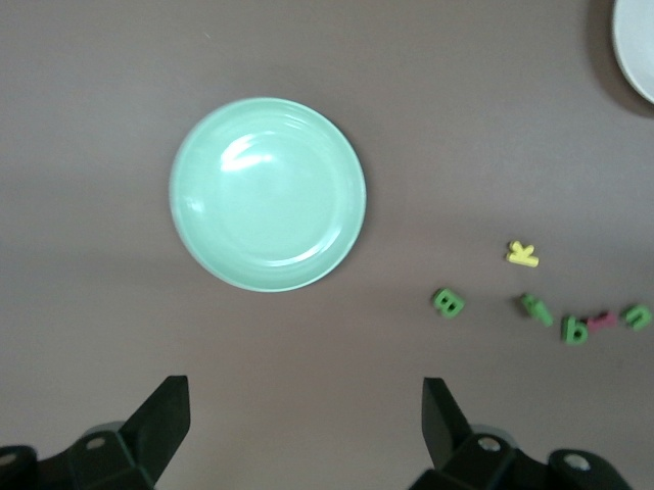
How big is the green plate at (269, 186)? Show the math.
True span ≈ 20.1 cm
Opposite edges: (170, 194), (365, 194)
Span in pixels = 365 - 170 = 195 px
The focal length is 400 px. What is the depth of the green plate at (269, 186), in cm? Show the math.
Depth = focal length × true span / span in pixels = 400 × 20.1 / 195 = 41.2 cm
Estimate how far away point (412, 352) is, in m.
0.469
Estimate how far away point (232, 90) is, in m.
0.412
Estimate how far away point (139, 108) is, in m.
0.417
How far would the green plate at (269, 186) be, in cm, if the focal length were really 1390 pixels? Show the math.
Depth = focal length × true span / span in pixels = 1390 × 20.1 / 195 = 143.3 cm
